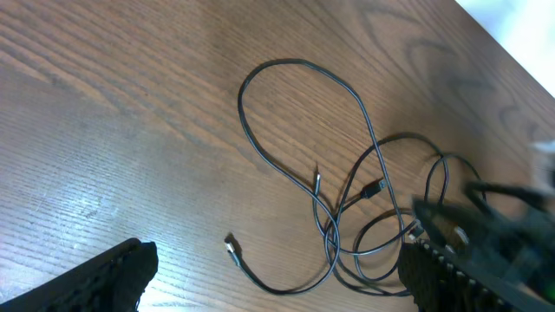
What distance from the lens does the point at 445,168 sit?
0.461 m

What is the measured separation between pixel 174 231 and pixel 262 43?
23.9 cm

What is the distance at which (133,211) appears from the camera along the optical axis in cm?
30.3

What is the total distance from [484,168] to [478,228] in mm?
347

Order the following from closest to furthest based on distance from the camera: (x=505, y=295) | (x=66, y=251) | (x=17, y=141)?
(x=505, y=295)
(x=17, y=141)
(x=66, y=251)

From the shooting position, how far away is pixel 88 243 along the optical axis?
0.955 feet

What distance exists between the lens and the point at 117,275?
82 mm

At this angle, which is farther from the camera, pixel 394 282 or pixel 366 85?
pixel 394 282

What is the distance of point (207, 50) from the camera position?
0.307 m

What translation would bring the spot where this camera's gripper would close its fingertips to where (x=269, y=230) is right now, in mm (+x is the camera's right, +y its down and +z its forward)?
(-12, 61, 268)

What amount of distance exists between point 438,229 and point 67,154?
0.364 meters

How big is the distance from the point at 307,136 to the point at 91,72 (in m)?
0.244

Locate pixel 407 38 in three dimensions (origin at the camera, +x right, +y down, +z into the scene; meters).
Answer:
(0.182, -0.168, 0.399)

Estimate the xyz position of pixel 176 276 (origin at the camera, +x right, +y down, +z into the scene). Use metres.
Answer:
(-0.121, 0.141, 0.328)

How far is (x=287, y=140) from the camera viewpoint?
35.5cm

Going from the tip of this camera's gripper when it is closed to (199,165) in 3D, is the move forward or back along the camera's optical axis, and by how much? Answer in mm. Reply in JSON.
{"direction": "forward", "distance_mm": 226}

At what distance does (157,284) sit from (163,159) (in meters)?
0.145

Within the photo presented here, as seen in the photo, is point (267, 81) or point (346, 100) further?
point (346, 100)

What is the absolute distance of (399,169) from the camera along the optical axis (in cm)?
42.7

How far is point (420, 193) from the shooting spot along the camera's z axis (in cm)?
45.0

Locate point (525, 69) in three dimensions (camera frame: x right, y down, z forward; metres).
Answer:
(0.441, -0.156, 0.501)

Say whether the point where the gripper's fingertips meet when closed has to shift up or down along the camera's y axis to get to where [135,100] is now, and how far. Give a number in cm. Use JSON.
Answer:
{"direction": "up", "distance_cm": 9.2}

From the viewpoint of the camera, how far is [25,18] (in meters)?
0.249

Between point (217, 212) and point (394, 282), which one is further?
point (394, 282)

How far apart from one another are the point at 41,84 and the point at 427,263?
0.334m

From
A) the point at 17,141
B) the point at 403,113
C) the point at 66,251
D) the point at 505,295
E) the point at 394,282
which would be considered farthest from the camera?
the point at 394,282

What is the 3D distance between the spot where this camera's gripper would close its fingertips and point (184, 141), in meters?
0.245
